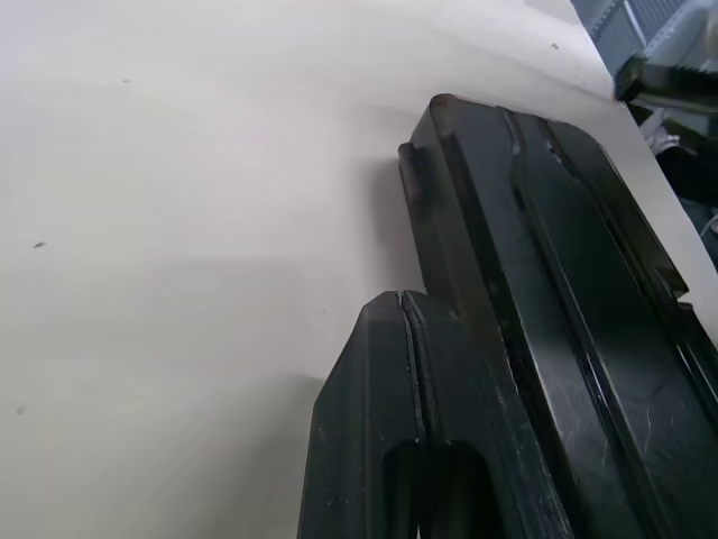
Compare the depth of the surface at 539,119 and the surface at 530,318. Which is farther?
A. the surface at 539,119
B. the surface at 530,318
Answer: A
Is the surface at 506,408 more distant from the camera than 30 mm?
A. No
B. Yes
Answer: B
From where the camera sits, does the surface at 596,67 lie nearer than the surface at 673,317?
A. Yes
B. No
Answer: B
What's the depth of the surface at 350,240 in this frame?
A. 82 mm
B. 136 mm
C. 227 mm
Answer: B
Tell me the distance from the camera to the surface at 312,293.
A. 241 mm
B. 120 mm
Answer: B
What's the distance between the surface at 312,293 and the surface at 350,240? Measure in mm.
Answer: 24 mm
